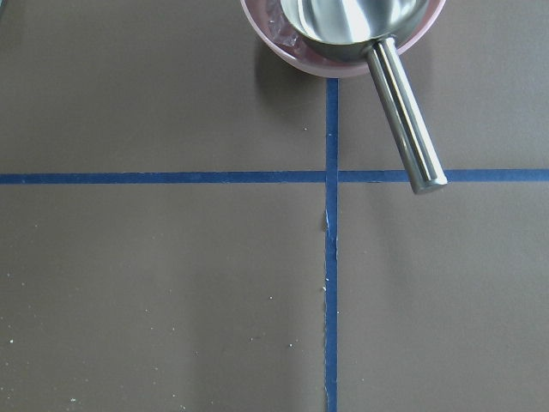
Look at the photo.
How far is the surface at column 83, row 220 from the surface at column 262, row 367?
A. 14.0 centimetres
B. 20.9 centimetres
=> B.
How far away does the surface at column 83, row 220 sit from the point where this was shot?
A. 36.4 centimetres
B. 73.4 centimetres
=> A.
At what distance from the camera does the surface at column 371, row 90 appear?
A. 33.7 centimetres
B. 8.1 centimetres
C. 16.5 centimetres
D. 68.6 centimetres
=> A.
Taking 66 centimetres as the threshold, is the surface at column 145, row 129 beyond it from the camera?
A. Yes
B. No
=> B.
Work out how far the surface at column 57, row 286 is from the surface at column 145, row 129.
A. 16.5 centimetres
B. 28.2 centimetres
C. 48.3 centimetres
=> A.
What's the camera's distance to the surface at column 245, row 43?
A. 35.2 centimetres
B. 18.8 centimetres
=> A.
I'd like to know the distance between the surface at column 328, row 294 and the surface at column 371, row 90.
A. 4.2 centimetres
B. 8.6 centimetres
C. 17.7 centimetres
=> C.
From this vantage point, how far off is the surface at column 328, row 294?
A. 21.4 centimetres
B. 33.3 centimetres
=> B.
